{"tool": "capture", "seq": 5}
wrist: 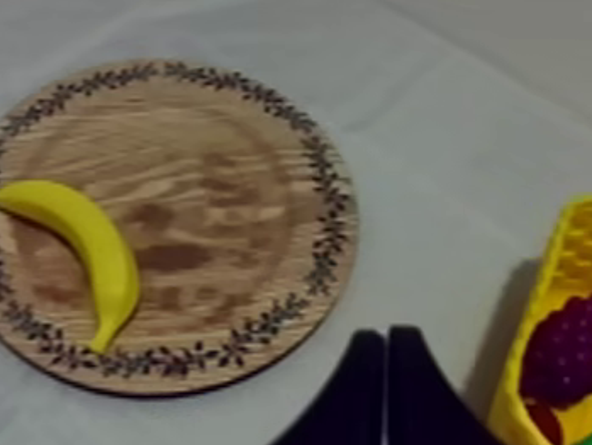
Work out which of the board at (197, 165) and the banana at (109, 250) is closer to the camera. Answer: banana
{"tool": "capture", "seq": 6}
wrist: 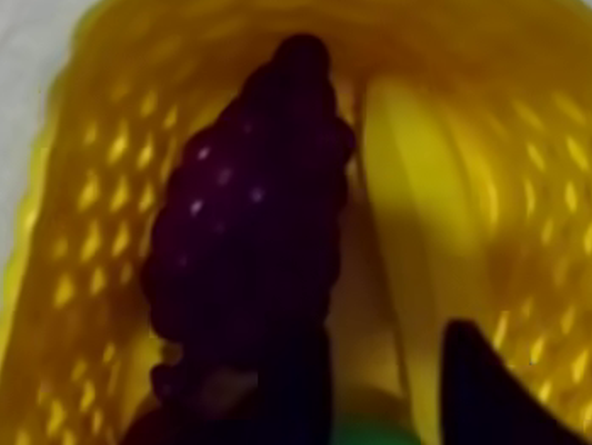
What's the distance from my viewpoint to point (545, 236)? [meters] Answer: 0.222
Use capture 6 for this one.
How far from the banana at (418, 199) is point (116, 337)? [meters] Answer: 0.115
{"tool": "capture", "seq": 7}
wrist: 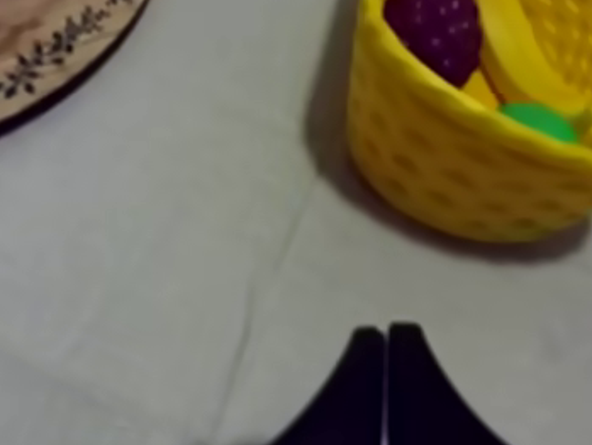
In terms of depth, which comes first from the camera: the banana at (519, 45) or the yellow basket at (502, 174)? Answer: yellow basket
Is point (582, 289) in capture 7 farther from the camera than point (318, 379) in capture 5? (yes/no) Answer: No.
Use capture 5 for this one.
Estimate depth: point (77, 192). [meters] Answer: 0.434
